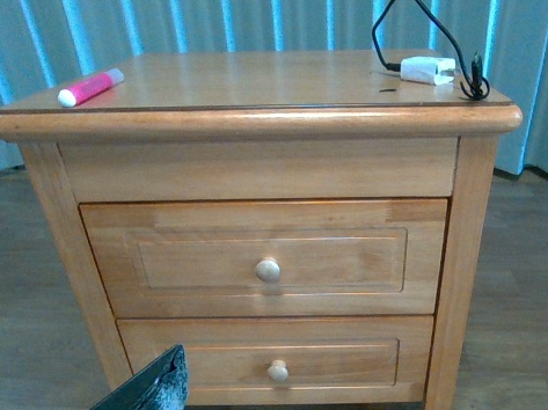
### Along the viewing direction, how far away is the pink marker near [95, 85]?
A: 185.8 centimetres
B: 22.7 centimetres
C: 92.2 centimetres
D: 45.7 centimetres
D: 45.7 centimetres

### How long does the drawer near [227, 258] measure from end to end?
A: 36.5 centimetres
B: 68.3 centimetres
A: 36.5 centimetres

